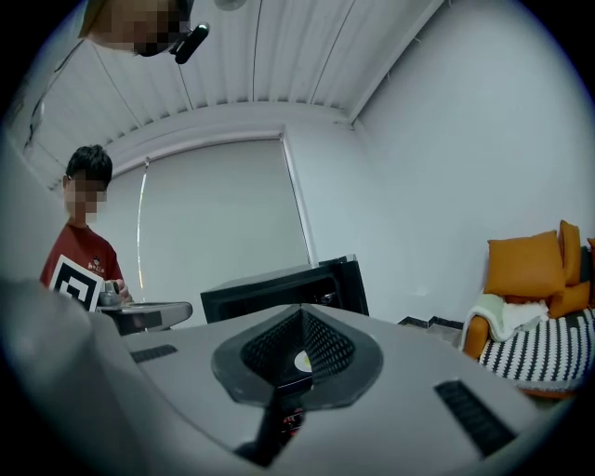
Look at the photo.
(1) Please report the distance between the lens and pixel [390, 154].
Solution: In this image, the depth of pixel [390, 154] is roughly 1.30 metres.
(2) Please report the distance between the lens and pixel [195, 272].
Solution: In this image, the depth of pixel [195, 272] is roughly 1.06 metres.
(3) Please report the distance between the lens and pixel [255, 247].
Solution: In this image, the depth of pixel [255, 247] is roughly 1.25 metres.
(4) Please report the distance between the lens and pixel [210, 268].
Solution: In this image, the depth of pixel [210, 268] is roughly 1.11 metres.
(5) Please report the distance between the lens and pixel [424, 239].
Solution: In this image, the depth of pixel [424, 239] is roughly 1.13 metres.
(6) Please report the distance between the lens and pixel [394, 299].
Solution: In this image, the depth of pixel [394, 299] is roughly 1.29 metres.
(7) i need the depth for pixel [301, 228]
Solution: Pixel [301, 228] sits 1.39 metres from the camera.
